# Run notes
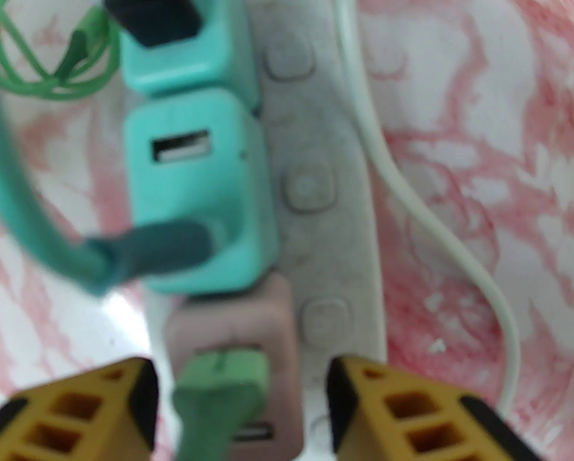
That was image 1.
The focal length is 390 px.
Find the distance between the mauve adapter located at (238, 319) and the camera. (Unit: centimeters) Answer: about 7.0 cm
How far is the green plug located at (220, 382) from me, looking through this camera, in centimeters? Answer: about 5.9 cm
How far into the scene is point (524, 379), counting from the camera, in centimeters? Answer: about 14.1 cm
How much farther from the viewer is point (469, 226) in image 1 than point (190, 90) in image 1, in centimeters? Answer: about 6.7 cm
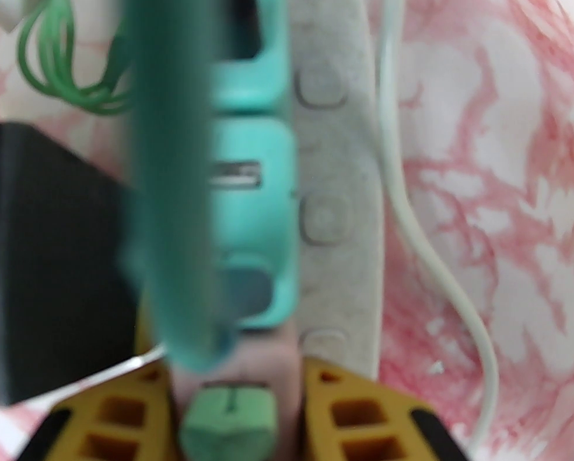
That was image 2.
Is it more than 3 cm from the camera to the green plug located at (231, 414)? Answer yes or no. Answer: yes
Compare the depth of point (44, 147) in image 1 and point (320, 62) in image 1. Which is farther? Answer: point (44, 147) in image 1
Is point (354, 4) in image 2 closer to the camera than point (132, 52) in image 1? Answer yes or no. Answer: no
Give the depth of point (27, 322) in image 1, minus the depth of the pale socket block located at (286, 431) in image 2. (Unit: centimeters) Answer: 8.8 cm
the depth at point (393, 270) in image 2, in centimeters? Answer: about 14.7 cm
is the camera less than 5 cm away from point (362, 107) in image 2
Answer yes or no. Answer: no
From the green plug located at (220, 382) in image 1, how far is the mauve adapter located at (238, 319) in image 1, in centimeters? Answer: about 1.4 cm
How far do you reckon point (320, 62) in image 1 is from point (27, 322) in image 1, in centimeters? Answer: about 17.7 cm
